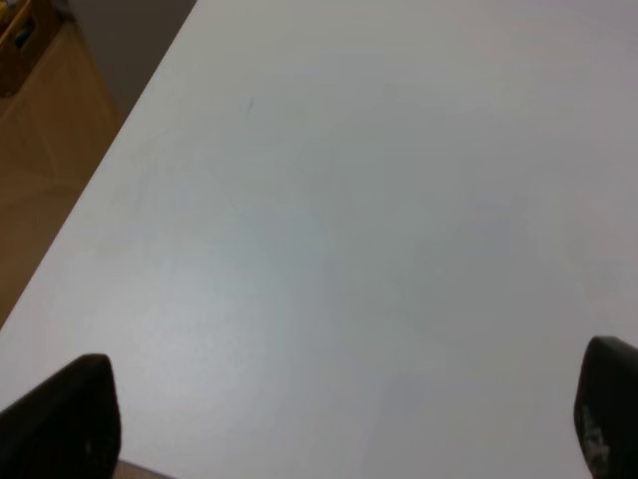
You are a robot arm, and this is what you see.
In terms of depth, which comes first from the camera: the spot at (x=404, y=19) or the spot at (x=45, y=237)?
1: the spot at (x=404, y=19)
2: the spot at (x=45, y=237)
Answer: 1
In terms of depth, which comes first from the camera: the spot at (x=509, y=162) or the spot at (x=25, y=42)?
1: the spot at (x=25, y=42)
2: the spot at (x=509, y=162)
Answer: 2
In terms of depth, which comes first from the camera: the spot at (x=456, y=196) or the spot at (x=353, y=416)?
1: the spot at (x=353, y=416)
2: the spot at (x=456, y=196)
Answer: 1
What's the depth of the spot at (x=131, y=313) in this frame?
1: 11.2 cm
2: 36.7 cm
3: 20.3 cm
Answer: 2
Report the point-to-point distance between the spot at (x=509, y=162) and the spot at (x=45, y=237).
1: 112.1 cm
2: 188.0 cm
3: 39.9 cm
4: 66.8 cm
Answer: 1
